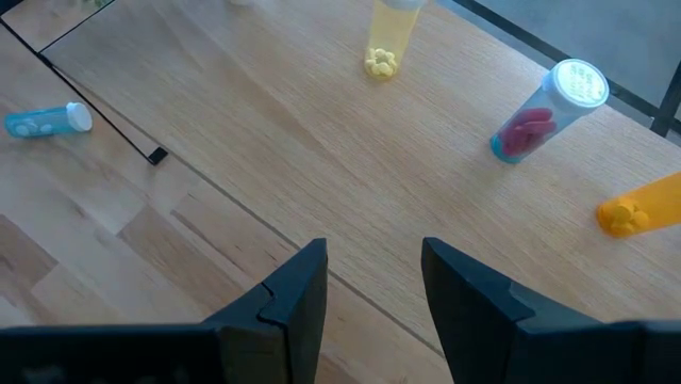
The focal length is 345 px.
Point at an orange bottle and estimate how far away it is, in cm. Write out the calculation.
Position in the image: (637, 208)
Opposite edges: (635, 188), (651, 229)
Apparent size = sqrt((651 - 635)**2 + (229 - 188)**2) = 44 px
Real size ~ 2.2 cm
Depth = focal length * real size / apparent size = 345 * 2.2 / 44 = 17.3 cm
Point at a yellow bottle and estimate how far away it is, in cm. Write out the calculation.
Position in the image: (383, 42)
Opposite edges: (370, 27), (407, 42)
Apparent size = sqrt((407 - 370)**2 + (42 - 27)**2) = 40 px
Real size ~ 2.3 cm
Depth = focal length * real size / apparent size = 345 * 2.3 / 40 = 19.8 cm
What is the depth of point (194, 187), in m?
0.334
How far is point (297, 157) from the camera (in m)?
0.194
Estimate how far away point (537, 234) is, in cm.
19.1
